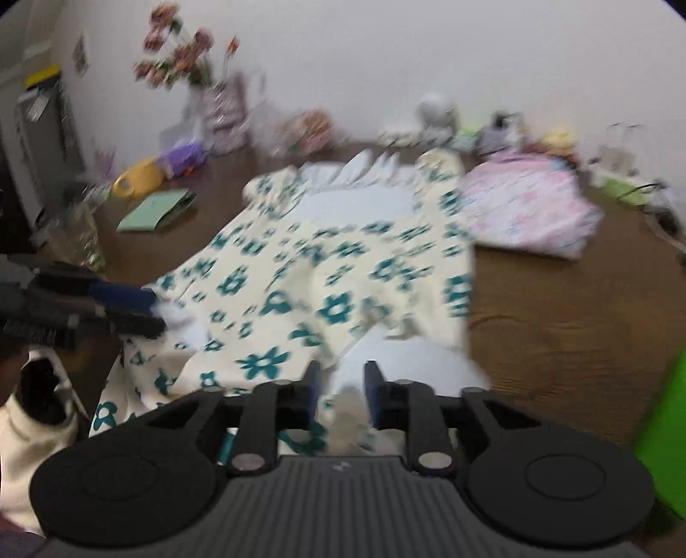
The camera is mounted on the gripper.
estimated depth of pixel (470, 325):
236 millimeters
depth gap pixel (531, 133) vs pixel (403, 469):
487 millimeters
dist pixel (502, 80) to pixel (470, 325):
597 millimeters
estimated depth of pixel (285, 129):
688 millimeters
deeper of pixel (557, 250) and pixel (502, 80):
Pixel (502, 80)
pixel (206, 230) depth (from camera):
449 millimeters
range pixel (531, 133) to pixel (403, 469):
725 millimeters
